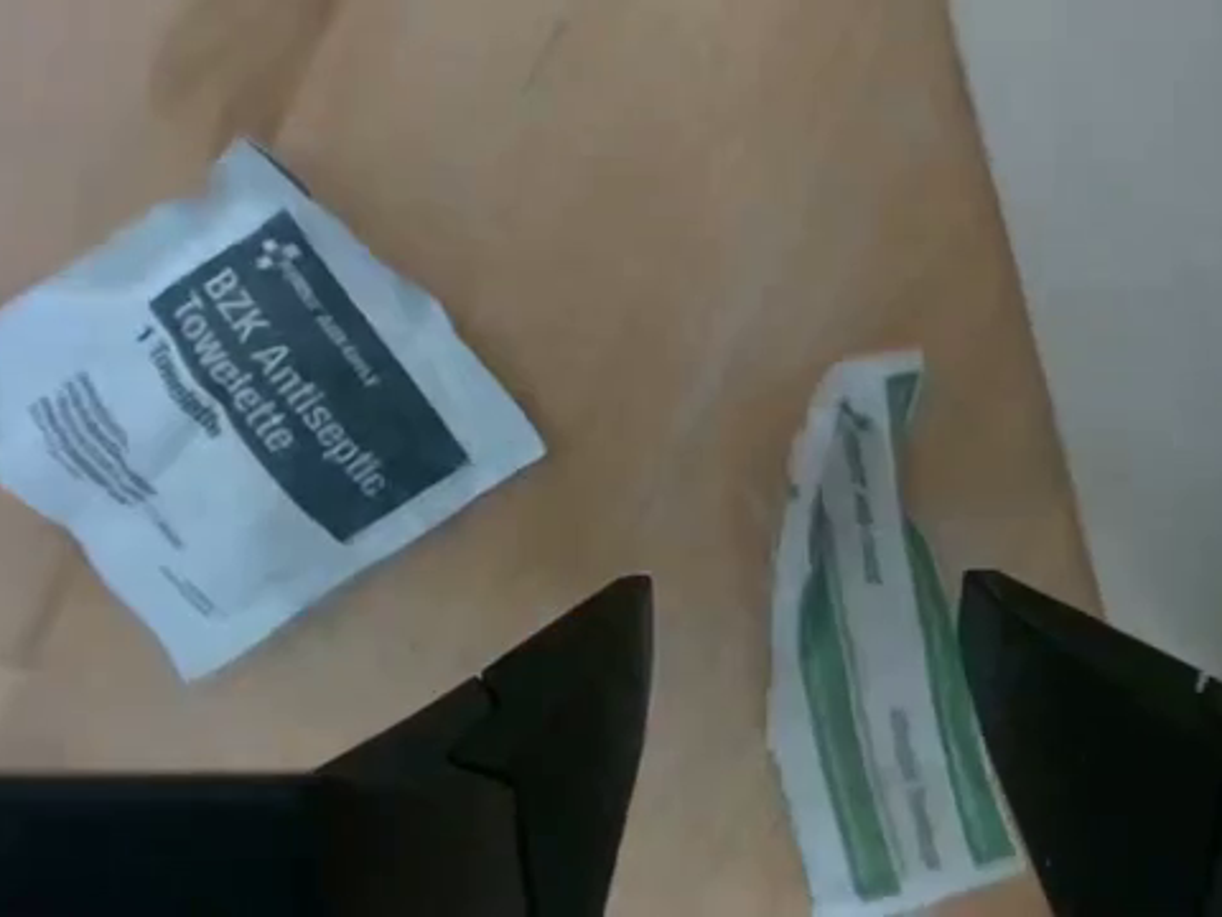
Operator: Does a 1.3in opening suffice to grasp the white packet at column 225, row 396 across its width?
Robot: no
